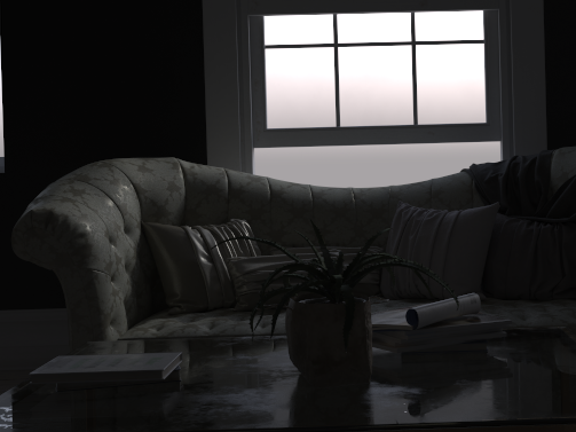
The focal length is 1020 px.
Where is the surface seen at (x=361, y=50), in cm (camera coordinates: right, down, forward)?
(40, -91, 556)

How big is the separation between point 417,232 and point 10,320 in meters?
2.46

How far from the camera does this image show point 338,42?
556 cm

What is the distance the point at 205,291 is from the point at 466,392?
95.3 inches

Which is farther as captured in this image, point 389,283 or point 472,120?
point 472,120

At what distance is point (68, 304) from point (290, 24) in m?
2.21

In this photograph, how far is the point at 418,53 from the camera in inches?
218

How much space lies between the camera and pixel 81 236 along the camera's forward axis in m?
4.11

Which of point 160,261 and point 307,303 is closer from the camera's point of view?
point 307,303

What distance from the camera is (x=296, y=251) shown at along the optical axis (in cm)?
484

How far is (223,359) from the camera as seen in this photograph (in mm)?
2760

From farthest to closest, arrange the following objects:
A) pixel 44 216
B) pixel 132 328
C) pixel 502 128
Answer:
pixel 502 128 > pixel 132 328 > pixel 44 216

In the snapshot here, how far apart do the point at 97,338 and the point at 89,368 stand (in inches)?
66.0

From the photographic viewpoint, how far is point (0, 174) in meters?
5.80

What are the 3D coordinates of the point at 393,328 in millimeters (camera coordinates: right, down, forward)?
(271, 288, 2605)

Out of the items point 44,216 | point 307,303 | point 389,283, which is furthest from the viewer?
point 389,283

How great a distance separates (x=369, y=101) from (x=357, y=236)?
3.21 ft

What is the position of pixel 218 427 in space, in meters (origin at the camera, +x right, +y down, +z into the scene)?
(-0.13, 0.41, 2.04)

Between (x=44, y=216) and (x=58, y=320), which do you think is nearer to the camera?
(x=44, y=216)

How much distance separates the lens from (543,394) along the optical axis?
7.10 feet

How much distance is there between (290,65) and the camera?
560 centimetres

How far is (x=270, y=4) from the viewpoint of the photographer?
5.51 meters

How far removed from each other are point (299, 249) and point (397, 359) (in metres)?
2.23
